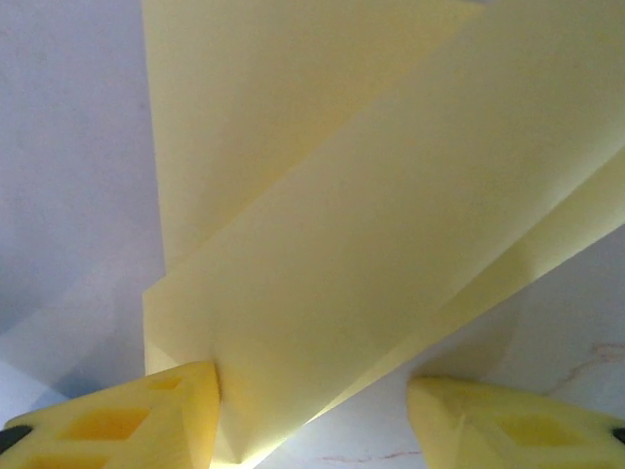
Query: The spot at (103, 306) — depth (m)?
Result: ~0.124 metres
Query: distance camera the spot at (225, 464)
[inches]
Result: ~4.5 inches
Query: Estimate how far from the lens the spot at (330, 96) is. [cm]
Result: ~6.2 centimetres
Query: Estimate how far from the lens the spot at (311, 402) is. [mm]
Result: ~96 millimetres
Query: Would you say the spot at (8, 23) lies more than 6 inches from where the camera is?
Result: no
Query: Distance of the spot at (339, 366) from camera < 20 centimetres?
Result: yes
